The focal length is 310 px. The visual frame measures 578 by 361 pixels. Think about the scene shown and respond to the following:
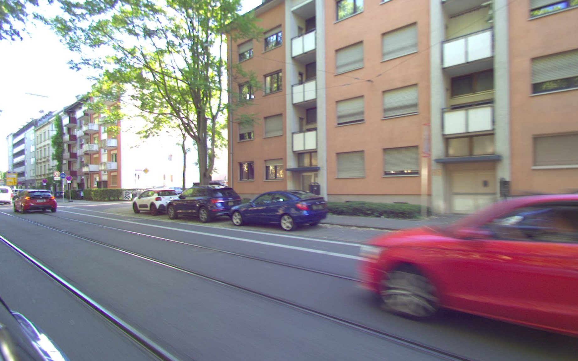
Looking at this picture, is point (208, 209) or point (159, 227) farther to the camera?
point (208, 209)

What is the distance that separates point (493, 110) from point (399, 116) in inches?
155

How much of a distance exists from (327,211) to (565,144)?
29.6ft

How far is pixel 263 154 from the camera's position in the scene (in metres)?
21.6

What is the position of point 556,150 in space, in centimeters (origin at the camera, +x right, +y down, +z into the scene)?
(1009, -109, 1182)

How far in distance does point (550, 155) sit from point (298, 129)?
41.4ft

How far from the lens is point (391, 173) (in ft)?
51.6

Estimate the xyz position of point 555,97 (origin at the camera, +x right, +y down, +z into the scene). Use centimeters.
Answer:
(976, -297, 1149)

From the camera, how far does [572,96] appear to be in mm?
11183

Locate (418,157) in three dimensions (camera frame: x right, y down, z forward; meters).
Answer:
(6.16, -1.06, 14.86)

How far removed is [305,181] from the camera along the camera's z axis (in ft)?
64.3

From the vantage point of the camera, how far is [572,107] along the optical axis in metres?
11.2

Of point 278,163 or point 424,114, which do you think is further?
point 278,163

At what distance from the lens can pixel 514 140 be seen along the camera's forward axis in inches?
483

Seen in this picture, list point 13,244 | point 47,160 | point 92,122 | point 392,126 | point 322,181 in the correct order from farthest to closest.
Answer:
1. point 47,160
2. point 92,122
3. point 322,181
4. point 392,126
5. point 13,244

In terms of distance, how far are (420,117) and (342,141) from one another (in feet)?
14.0

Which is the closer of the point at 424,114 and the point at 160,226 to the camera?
the point at 160,226

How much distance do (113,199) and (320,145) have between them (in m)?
27.2

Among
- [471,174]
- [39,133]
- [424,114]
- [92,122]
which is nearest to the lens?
[471,174]

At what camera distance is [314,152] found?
19.0 m

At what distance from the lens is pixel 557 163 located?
38.6 ft

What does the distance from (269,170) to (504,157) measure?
540 inches

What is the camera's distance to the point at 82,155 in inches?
1788
